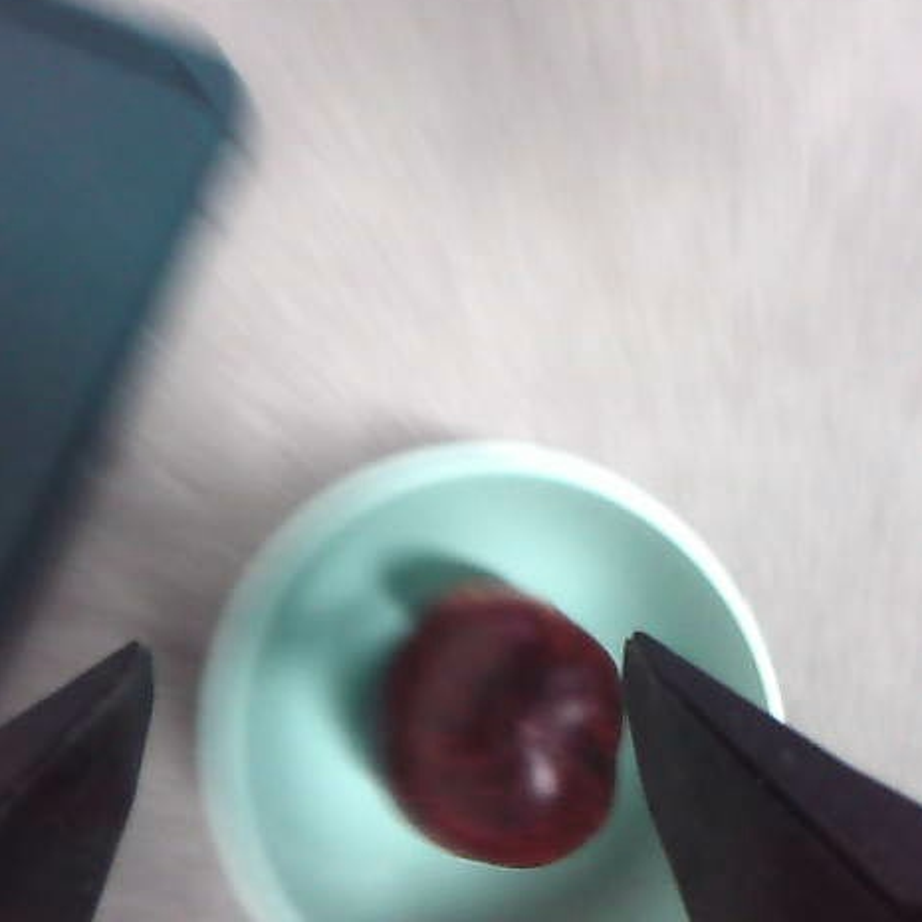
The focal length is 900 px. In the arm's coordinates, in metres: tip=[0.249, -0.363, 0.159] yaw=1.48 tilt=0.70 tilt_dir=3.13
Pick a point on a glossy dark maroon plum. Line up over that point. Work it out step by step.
Glossy dark maroon plum: at (502, 708)
Going straight down, the gripper lands at: (420, 699)
Gap right in the picture ≈ 0.017 m
Gap up in the picture ≈ -0.002 m
Picture right, in the arm's axes = (cos(yaw), sin(yaw)) = (cos(1.48), sin(1.48)) = (0.091, 0.996)
Picture up, in the arm's axes = (-sin(yaw), cos(yaw)) = (-0.996, 0.091)
Move = gap right × picture right + gap up × picture up = 0.017 × (0.091, 0.996) + (-0.002) × (-0.996, 0.091) = (0.004, 0.017) m
Target = tip + move = (0.249, -0.363) + (0.004, 0.017) = (0.253, -0.346) m
Length of the move = √(0.004² + 0.017²) = 0.017 m
Lined up before moving (within 0.02 m)? 0.017 < 0.02, so yes
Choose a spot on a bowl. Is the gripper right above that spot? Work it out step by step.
Bowl: at (351, 615)
Going straight down, the gripper lands at: (420, 699)
Gap right in the picture ≈ -0.019 m
Gap up in the picture ≈ 0.024 m
Picture right, in the arm's axes = (cos(yaw), sin(yaw)) = (cos(1.48), sin(1.48)) = (0.091, 0.996)
Picture up, in the arm's axes = (-sin(yaw), cos(yaw)) = (-0.996, 0.091)
Move = gap right × picture right + gap up × picture up = -0.019 × (0.091, 0.996) + 0.024 × (-0.996, 0.091) = (-0.026, -0.017) m
Target = tip + move = (0.249, -0.363) + (-0.026, -0.017) = (0.223, -0.380) m
Length of the move = √((-0.026)² + (-0.017)²) = 0.031 m
Lined up (within 0.02 m)? 0.031 ≥ 0.02, so no
